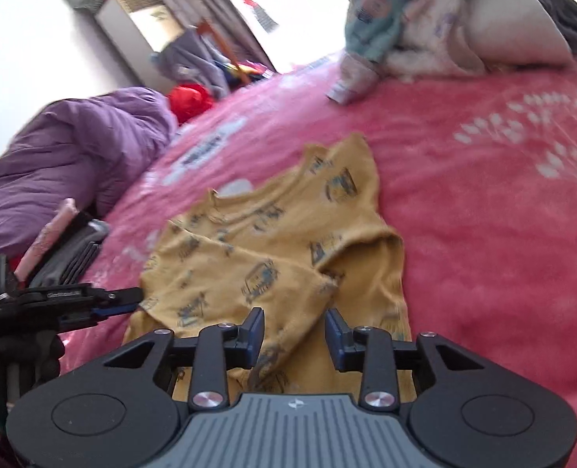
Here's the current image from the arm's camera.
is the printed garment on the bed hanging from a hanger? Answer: no, it's lying on the bed
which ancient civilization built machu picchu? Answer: machu picchu was built by the inca.
Tell me how far into the scene the purple quilt at 70,149 sits, measured from the camera. Answer: 72.5 cm
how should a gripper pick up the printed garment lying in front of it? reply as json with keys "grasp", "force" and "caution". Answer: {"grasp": "pinch a raised fold of the fabric", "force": "gentle but firm enough that it doesn't slip", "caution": "avoid grabbing the bedding underneath"}
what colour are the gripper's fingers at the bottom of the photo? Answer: the gripper's fingers are black.
